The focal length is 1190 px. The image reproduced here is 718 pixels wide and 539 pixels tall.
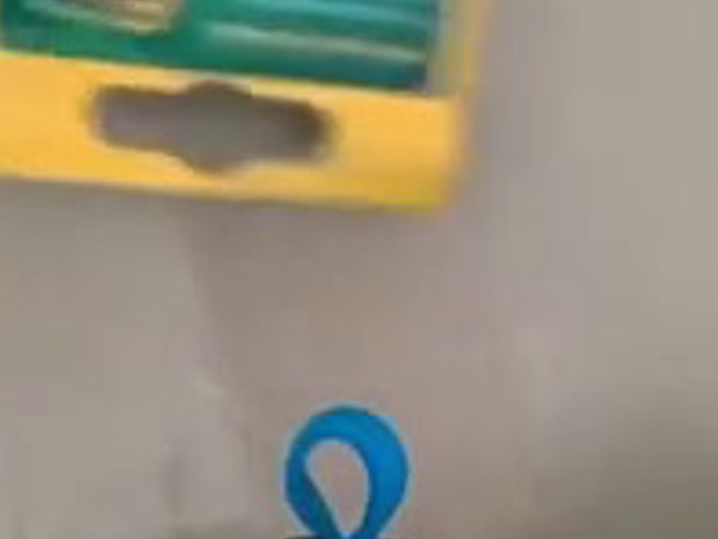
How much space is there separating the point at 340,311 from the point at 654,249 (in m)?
0.05

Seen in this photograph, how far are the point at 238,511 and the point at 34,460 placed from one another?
3.3cm

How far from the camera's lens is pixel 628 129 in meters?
0.19

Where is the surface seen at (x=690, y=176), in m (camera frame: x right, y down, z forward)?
(0.051, -0.014, 0.194)

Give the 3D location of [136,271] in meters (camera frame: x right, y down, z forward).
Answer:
(-0.033, 0.000, 0.176)

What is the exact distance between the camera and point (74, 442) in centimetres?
17.8

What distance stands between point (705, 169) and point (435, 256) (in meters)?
0.04

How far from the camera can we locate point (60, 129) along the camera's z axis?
15.6 cm

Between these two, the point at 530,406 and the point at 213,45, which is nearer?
the point at 213,45

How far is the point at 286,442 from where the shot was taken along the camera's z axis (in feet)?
0.61

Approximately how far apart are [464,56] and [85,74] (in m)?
0.05

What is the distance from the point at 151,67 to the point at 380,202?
0.120 ft

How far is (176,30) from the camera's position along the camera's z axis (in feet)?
0.53

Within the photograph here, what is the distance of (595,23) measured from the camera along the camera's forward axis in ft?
0.61

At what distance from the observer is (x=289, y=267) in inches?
7.13

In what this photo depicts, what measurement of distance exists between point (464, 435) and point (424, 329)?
0.76 inches

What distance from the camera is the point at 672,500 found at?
20.4 cm

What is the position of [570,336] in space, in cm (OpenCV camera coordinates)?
(3.3, 1.1, 19.4)

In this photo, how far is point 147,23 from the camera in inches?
6.26
